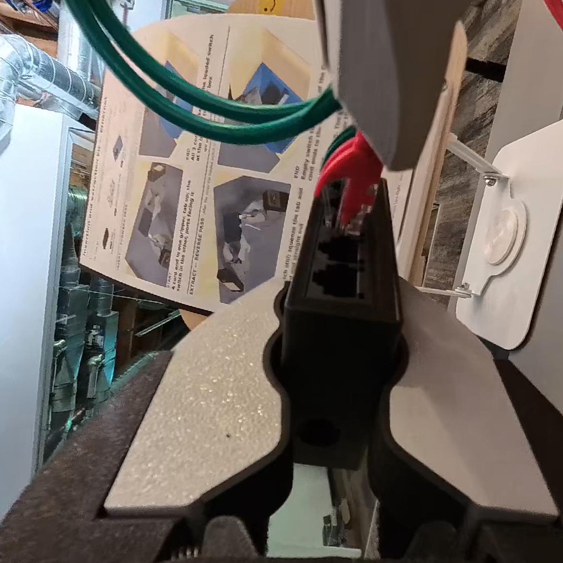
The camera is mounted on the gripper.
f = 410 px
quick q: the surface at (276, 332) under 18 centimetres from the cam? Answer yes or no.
Yes
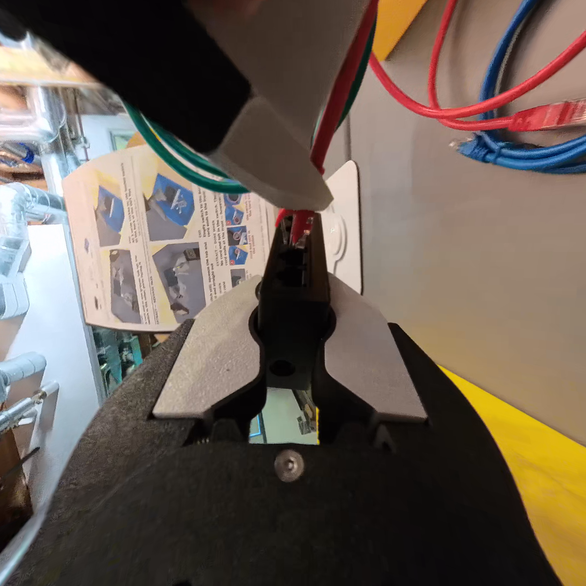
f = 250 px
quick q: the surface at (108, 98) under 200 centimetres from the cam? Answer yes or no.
No
